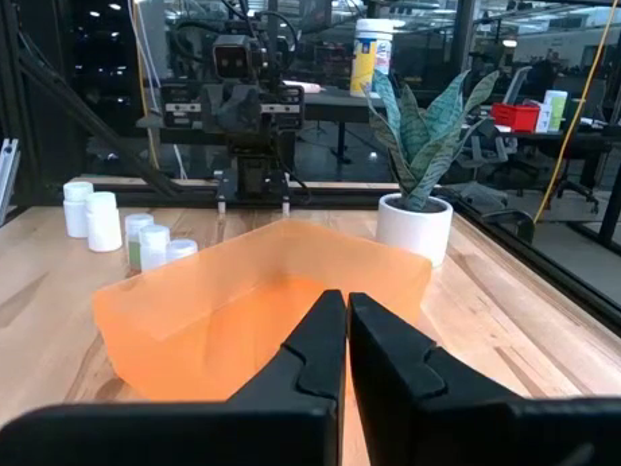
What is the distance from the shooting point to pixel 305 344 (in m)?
0.075

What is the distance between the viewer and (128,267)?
1.733 feet

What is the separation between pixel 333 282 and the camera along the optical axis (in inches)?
19.31

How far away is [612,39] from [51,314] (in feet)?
13.096

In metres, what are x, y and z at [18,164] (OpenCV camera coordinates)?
(-0.463, -0.108, 0.683)

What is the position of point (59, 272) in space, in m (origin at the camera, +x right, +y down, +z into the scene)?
(-0.292, 0.046, 0.505)

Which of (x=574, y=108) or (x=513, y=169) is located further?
(x=513, y=169)

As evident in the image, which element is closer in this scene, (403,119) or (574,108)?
(403,119)

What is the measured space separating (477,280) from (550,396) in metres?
0.200

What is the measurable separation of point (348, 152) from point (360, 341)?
3.726m

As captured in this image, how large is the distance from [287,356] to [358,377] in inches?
0.95

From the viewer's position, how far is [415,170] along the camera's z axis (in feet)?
1.768

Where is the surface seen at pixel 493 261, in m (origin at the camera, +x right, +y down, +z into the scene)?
(0.247, 0.039, 0.587)

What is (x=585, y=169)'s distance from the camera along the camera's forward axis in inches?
129.49

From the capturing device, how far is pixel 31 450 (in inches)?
1.39

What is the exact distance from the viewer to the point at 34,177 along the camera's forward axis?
69.6 cm

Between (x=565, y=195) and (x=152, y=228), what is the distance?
11.809 feet

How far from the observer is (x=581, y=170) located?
3330 mm

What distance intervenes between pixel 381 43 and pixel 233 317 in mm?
1065

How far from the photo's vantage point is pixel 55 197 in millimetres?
721

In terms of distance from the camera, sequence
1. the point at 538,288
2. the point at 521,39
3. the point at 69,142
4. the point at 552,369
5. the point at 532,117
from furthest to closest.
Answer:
1. the point at 521,39
2. the point at 532,117
3. the point at 69,142
4. the point at 538,288
5. the point at 552,369

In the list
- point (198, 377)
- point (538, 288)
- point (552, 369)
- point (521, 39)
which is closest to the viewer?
point (198, 377)

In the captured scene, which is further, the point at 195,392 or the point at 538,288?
the point at 538,288
